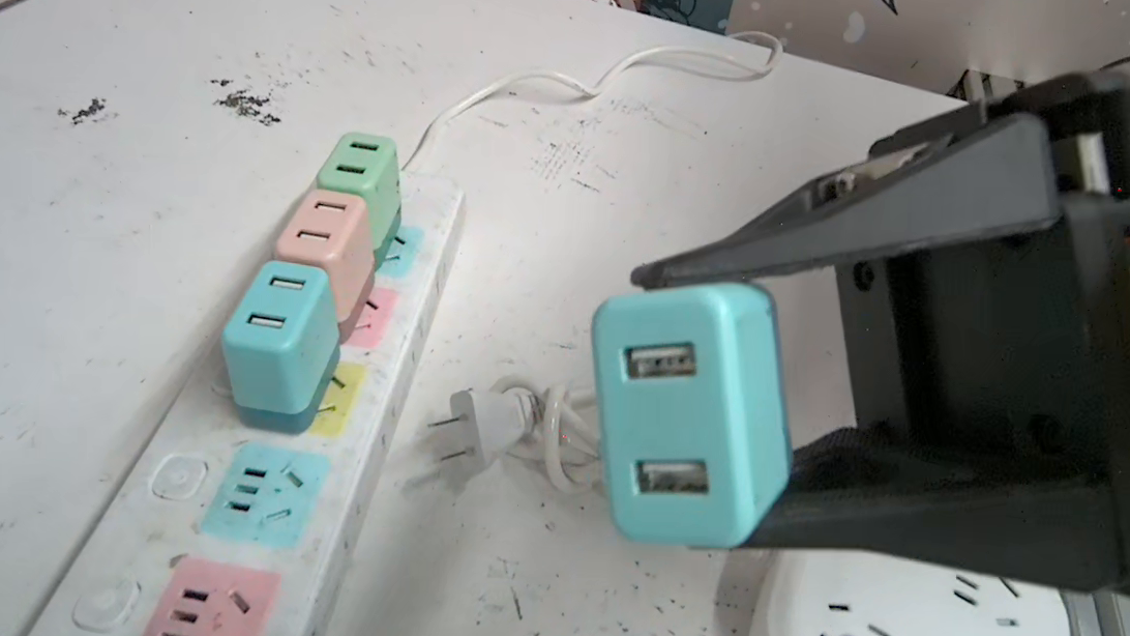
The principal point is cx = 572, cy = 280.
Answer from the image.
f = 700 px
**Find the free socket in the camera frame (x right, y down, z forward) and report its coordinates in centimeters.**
(-10.9, 7.2, 24.8)

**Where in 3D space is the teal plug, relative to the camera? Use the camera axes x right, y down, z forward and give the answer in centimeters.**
(2.0, 2.2, 11.5)

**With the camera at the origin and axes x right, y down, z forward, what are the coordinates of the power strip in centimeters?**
(-7.5, 5.1, 27.8)

